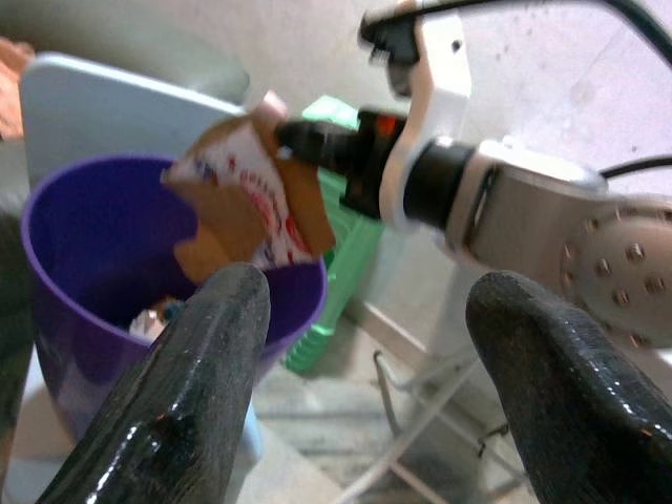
Tell me the distance between the wrapper at (247, 195) and the spot at (391, 74). (in mm)
=> Straight line: 143 mm.
How distant is the spot at (533, 237) from the spot at (147, 364) in mm?
=> Somewhere around 151 mm.
For this image, determine the depth of the wrapper at (247, 195). (in mm)
=> It's about 312 mm away.
How much distance separates the camera from the spot at (147, 364) in mm?
=> Somewhere near 64 mm.
For the spot at (172, 118) and the spot at (533, 237), how much farther from the camera is the first in mm?
=> 346 mm farther.
In this picture, how far from the camera is the spot at (461, 151) in mm?
=> The camera is 194 mm from the spot at (461, 151).
